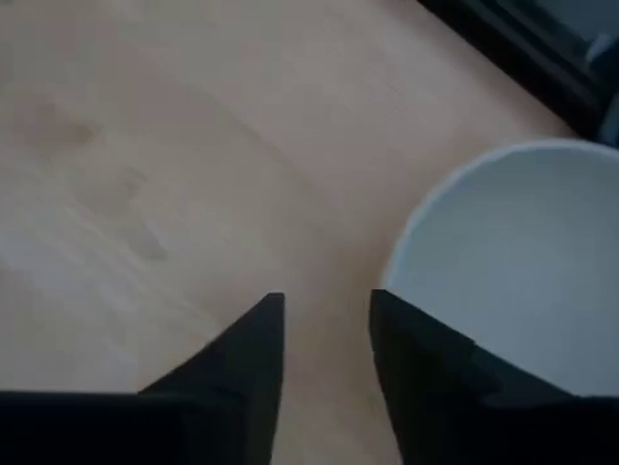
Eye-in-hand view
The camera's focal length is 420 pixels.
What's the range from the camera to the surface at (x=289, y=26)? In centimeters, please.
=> ~26.2 cm
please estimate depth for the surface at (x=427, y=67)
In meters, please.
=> ~0.276 m
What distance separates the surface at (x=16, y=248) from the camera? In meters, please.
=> ~0.202 m
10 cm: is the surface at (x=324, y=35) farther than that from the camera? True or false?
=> true
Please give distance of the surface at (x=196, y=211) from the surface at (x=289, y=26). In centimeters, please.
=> ~13.3 cm
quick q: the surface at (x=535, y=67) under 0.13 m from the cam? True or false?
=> false
